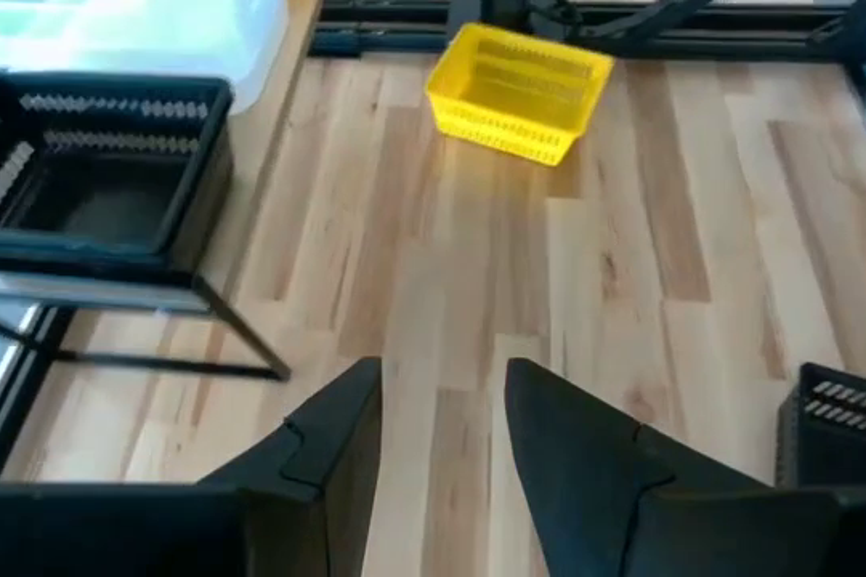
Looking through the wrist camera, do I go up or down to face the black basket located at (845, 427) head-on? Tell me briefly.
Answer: Move the hand down.
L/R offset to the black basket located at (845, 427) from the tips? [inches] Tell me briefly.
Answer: Around 12.0 in to the right.
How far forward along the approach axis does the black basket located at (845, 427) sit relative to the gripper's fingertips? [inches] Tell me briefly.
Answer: Close to 8.6 in.
